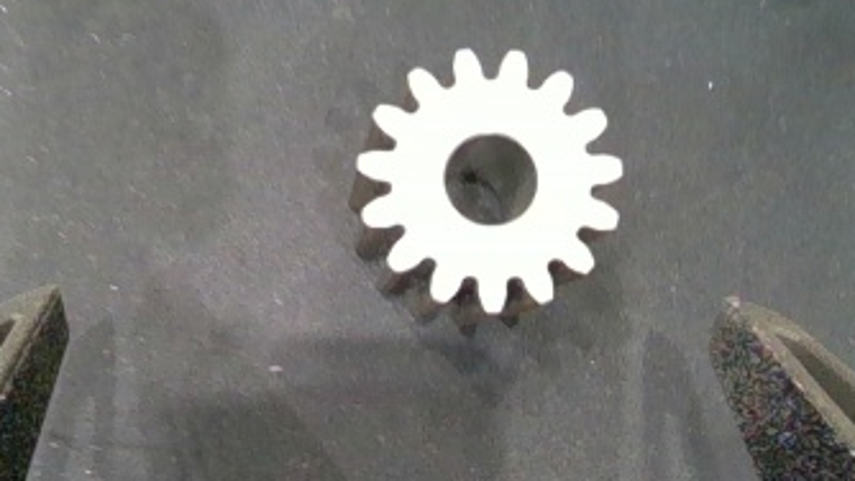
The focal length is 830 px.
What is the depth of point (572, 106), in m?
0.16
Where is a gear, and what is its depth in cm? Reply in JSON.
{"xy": [482, 180], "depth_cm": 15.1}
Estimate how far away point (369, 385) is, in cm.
15.3
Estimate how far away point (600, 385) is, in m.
0.15
